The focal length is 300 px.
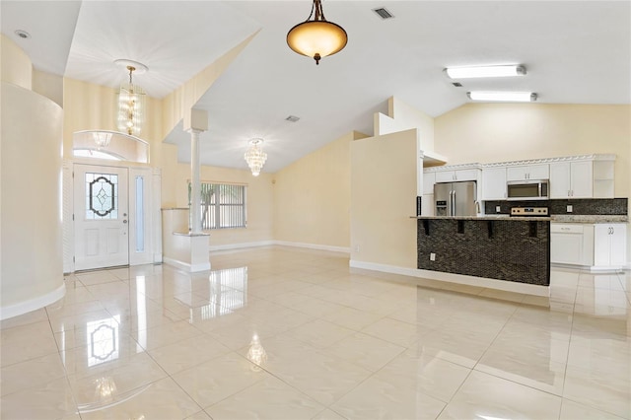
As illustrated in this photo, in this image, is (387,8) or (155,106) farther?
(155,106)

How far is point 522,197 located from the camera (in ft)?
20.5

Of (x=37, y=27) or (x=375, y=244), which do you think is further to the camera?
(x=375, y=244)

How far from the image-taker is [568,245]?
5.62m

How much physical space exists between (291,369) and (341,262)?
14.8 feet

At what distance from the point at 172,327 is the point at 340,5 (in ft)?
13.5

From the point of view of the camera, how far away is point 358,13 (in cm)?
371

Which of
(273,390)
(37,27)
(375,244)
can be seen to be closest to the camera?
(273,390)

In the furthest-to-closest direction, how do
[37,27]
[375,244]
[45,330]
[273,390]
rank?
[375,244] → [37,27] → [45,330] → [273,390]

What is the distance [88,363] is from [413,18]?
4.73m

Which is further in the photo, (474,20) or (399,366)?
(474,20)

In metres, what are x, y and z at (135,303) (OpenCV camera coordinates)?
(-2.27, 1.17, 3.73)

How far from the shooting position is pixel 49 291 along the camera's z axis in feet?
12.4

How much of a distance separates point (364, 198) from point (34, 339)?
497 cm

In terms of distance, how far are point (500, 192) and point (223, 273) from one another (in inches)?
237

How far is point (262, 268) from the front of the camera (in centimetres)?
594

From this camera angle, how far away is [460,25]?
11.6ft

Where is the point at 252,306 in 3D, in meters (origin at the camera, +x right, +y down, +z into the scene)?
(-0.76, 1.17, 3.59)

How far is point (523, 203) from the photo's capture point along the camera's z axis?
6371 millimetres

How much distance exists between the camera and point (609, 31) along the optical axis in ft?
10.5

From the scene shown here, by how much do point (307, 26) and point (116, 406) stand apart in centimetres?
293

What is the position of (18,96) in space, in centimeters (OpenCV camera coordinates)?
(-344, -132, 343)

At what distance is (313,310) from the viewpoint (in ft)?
11.3
